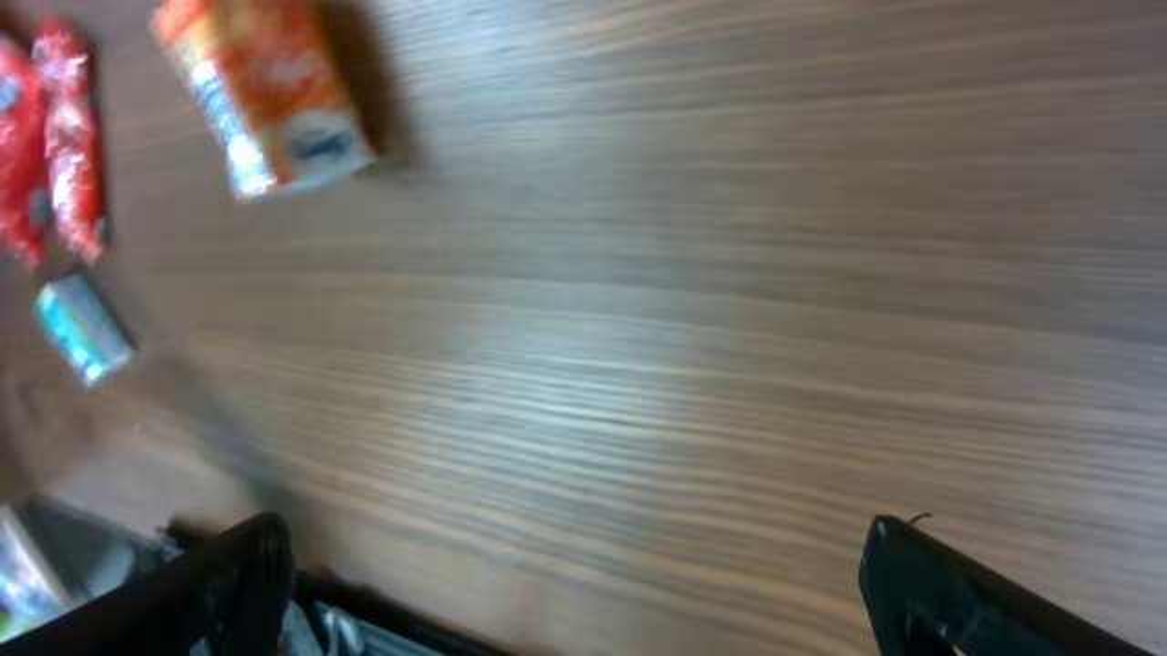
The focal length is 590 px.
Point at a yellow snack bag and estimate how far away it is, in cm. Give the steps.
Location: (245, 46)
Endpoints: (202, 110), (330, 57)
Apparent span = √((330 - 202)² + (110 - 57)²) = 139 px
Actual span ≈ 5.3 cm
Depth = focal length · actual span / apparent span = 590 · 5.3 / 139 = 22.5 cm
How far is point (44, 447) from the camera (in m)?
0.708
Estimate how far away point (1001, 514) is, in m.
0.198
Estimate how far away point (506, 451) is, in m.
0.304
